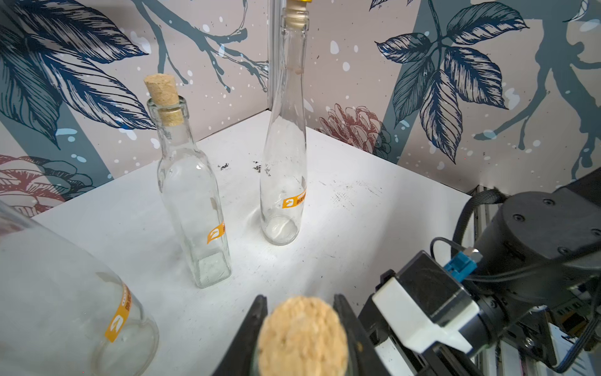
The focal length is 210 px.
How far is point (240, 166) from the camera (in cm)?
54.7
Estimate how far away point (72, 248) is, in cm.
15.9
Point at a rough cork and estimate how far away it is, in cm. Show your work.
Location: (303, 347)
Opposite edges: (259, 336), (346, 336)
Size in the image = 346 - 259 = 87 px
Physical size ≈ 2.9 cm
Depth = focal length × physical size / size in the image = 210 × 2.9 / 87 = 7.0 cm
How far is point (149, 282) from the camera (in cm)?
32.0
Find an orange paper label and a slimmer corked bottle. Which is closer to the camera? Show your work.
Orange paper label: pixel (293, 201), depth ≈ 32.0 cm
Slimmer corked bottle: pixel (186, 176), depth ≈ 20.7 cm
Comparison: 20.7 < 32.0
Answer: slimmer corked bottle
